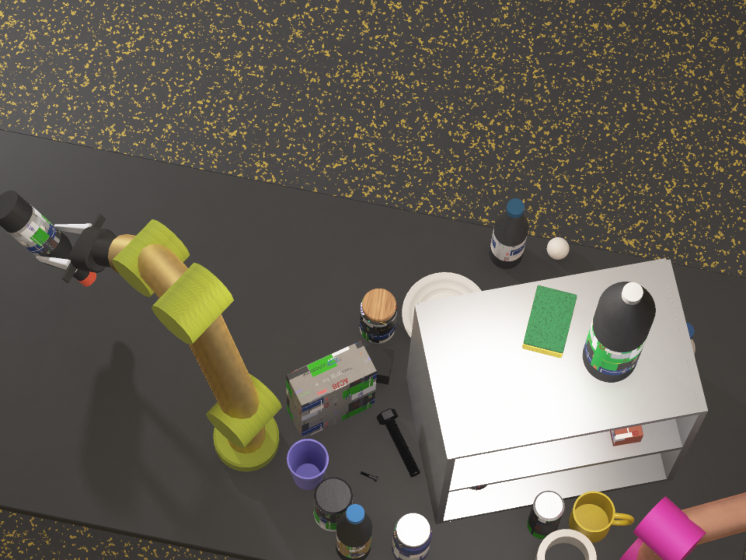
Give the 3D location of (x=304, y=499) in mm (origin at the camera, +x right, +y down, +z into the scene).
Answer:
(-119, 379, 4450)

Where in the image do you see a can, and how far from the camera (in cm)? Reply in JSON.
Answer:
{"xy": [545, 514], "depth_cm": 431.3}

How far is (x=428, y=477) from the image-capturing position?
4.415 metres

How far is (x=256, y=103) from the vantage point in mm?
5371

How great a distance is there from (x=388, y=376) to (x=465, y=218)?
885 mm

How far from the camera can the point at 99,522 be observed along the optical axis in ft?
14.528

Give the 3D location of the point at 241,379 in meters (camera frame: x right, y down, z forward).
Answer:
(-0.213, 0.160, 4.170)

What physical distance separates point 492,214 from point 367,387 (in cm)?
100.3

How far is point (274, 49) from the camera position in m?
5.413

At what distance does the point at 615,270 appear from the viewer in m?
4.159

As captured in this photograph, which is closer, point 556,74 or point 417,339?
point 417,339

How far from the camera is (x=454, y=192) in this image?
5314 mm

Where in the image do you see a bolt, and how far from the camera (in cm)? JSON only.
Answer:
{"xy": [399, 439], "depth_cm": 446.4}

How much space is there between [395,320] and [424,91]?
101.2cm

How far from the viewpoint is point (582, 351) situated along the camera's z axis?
13.489 feet

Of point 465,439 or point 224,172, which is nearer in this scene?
point 465,439

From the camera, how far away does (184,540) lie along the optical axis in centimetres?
442.1

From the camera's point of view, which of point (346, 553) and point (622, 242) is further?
point (622, 242)

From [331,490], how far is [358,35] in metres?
1.400
